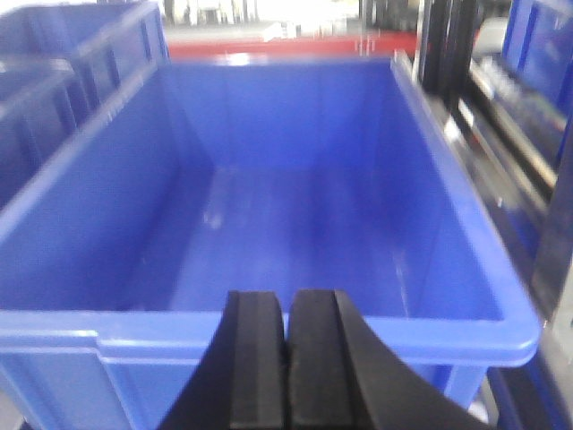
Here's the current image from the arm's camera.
Is the spot at [452, 86] out past 64 inches from the camera?
Answer: no
Range to the spot at [331, 190]? [inches]
Answer: 25.4 inches
distance camera the spot at [314, 112]
[inches]
Answer: 25.7 inches
does the spot at [372, 159] sit further than 50 inches away from the lens
Answer: no
Checking: how far is the spot at [538, 354] from the spot at [490, 310]? [inches]
Answer: 7.4 inches
From the camera's point of view, which is nearer: the spot at [538, 354] or the spot at [490, 310]?
Answer: the spot at [490, 310]
Could you estimate how far the spot at [457, 180] is from the camera? [inches]
Answer: 14.2 inches
